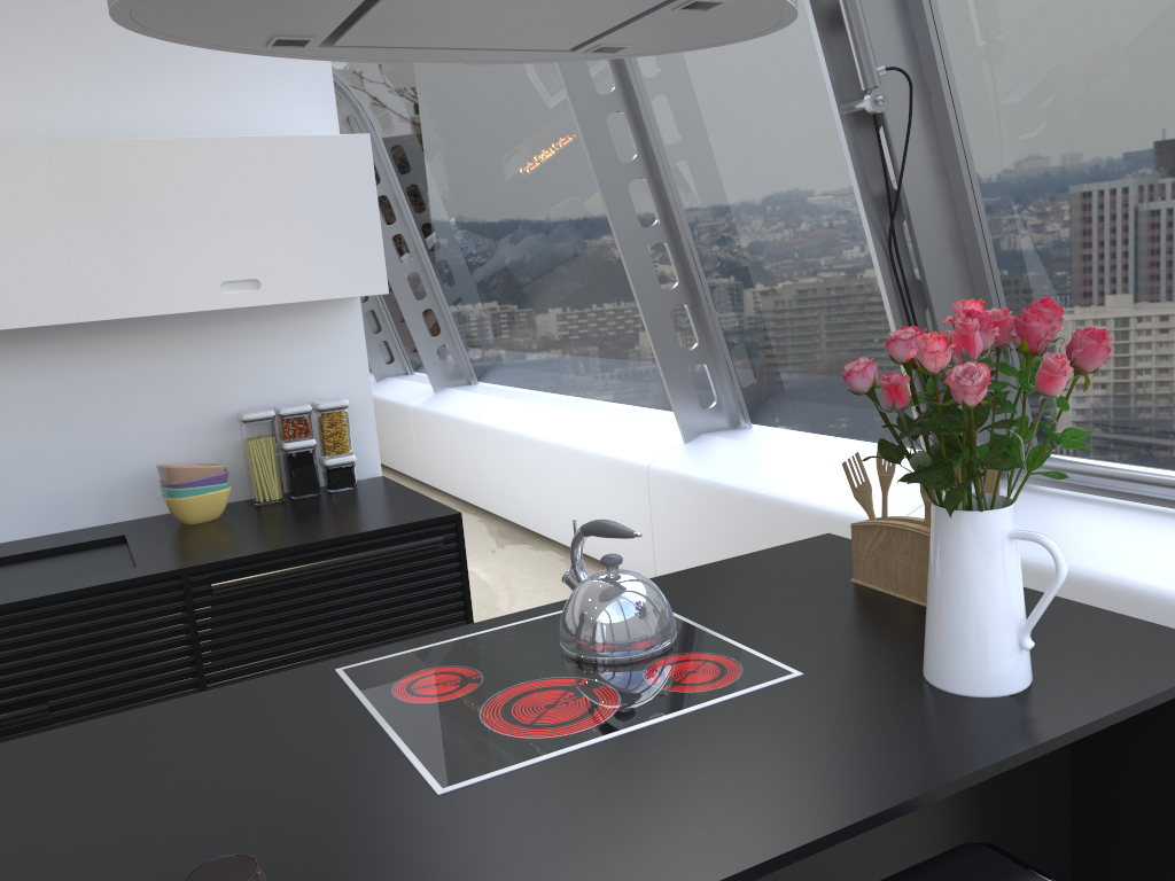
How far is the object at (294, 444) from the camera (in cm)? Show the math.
Edge pixels: (246, 459), (351, 444)
Real size ≈ 36.7 cm
Apparent size = sqrt((351 - 246)^2 + (459 - 444)^2) = 106 px
Focal length ≈ 1020 px
Distance = focal length * real size / apparent size = 1020 * 36.7 / 106 = 353.2 cm
